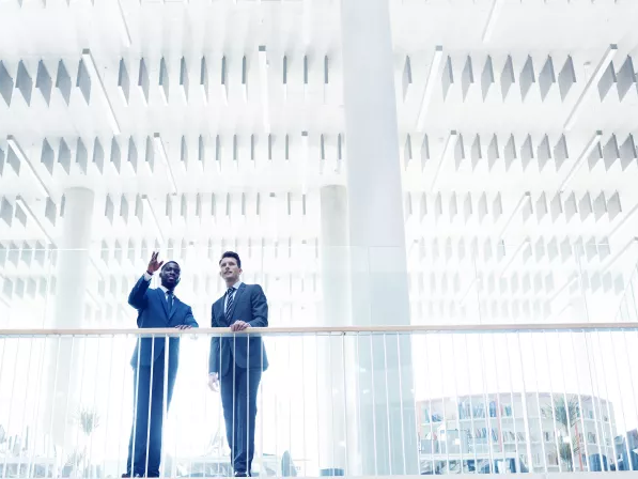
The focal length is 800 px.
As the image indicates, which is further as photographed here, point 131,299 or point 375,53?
point 375,53

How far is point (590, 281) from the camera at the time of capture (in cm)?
549

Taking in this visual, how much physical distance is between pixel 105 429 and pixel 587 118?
859 centimetres

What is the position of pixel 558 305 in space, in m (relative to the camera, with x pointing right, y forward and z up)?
(1.68, 5.62, -0.46)

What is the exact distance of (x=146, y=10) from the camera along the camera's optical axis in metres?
8.77

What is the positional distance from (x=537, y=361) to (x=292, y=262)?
174 centimetres

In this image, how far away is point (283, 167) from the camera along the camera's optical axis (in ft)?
40.8

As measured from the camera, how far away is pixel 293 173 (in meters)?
12.7

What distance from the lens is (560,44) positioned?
9.61m

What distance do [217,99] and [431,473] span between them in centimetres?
685

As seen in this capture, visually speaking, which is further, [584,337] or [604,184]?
[604,184]

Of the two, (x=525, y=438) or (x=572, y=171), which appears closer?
(x=525, y=438)

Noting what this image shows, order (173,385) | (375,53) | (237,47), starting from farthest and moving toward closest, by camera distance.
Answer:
(237,47) → (375,53) → (173,385)

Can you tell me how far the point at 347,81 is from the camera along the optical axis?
21.7 feet

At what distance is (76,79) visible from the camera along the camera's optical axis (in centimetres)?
977

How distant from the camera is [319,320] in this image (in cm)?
540

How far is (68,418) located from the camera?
4.90 m

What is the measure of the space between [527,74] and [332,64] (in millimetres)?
2370

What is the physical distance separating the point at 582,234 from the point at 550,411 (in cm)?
1093

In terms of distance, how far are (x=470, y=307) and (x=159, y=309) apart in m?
2.08

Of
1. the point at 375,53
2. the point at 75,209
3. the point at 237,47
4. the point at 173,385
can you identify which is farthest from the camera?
the point at 75,209

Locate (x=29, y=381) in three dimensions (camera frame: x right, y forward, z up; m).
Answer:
(-1.83, 4.98, -0.89)

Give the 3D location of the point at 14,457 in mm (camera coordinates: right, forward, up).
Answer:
(-1852, 4803, -1323)
